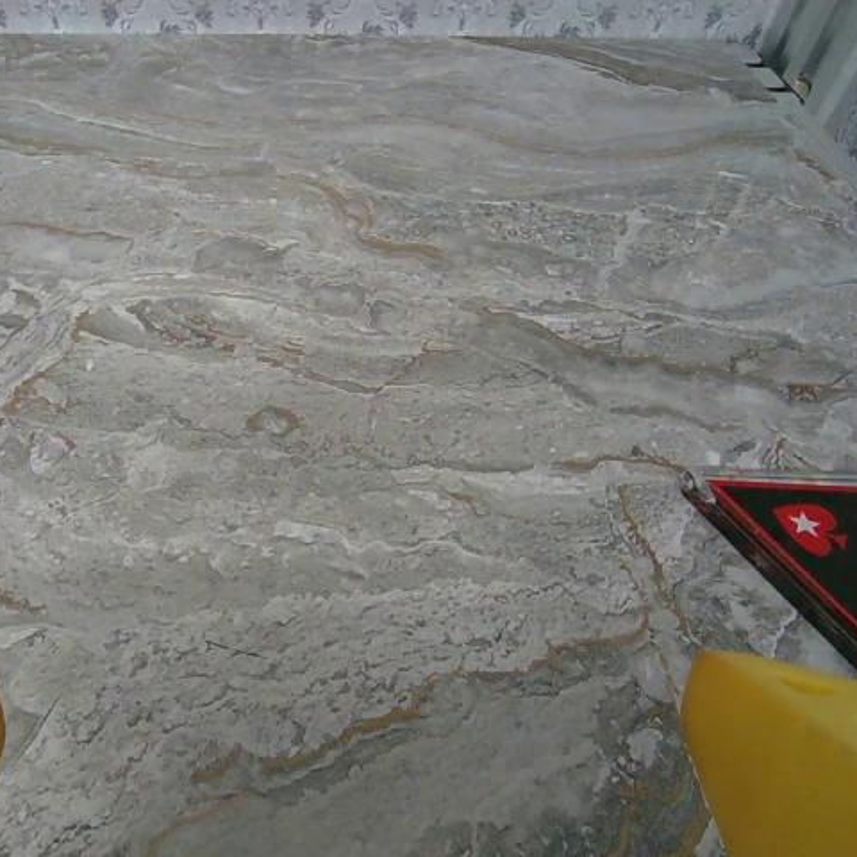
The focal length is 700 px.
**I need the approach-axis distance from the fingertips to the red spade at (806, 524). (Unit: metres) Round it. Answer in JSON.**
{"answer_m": 0.08}

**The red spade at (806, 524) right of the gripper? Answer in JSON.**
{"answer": true}

